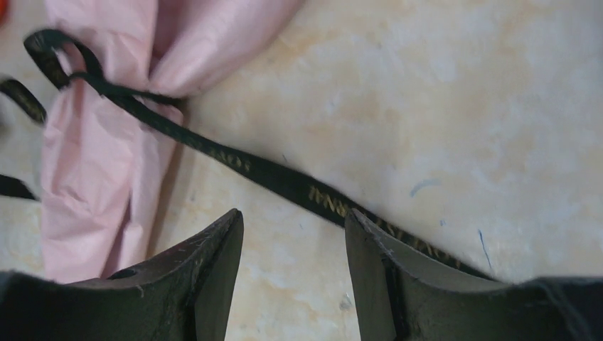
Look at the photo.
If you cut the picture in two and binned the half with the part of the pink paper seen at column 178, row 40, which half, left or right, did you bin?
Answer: Left
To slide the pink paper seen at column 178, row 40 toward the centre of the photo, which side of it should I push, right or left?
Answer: Left
